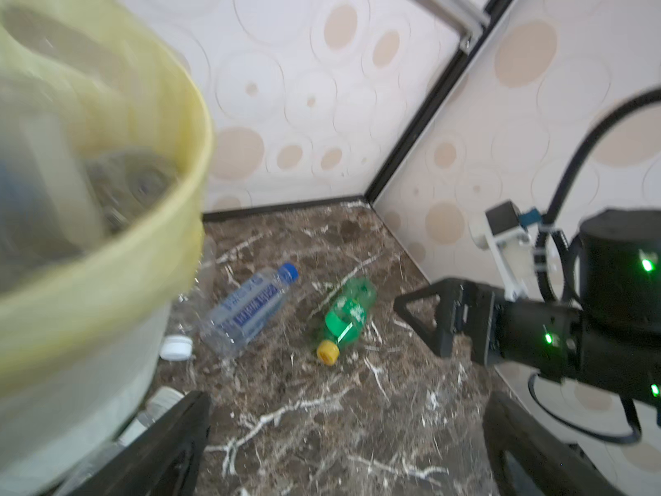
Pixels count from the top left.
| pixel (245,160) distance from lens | 51 cm |
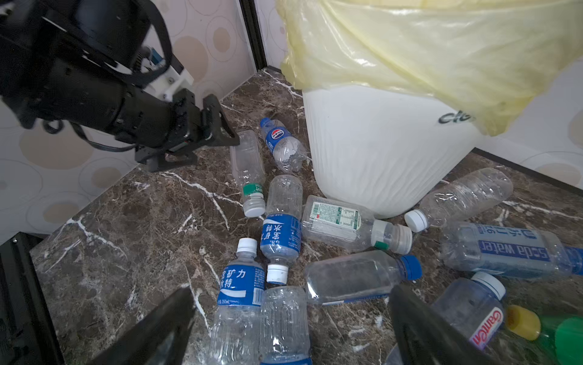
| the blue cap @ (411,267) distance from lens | 28 cm |
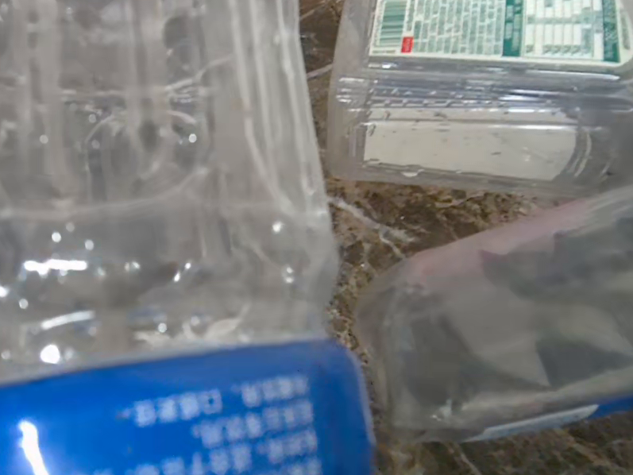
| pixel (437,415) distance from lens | 16 cm |
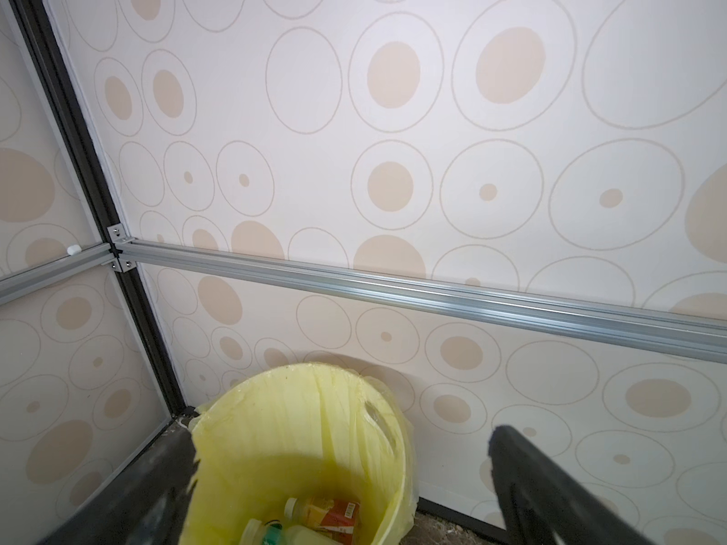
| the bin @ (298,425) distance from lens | 50 cm |
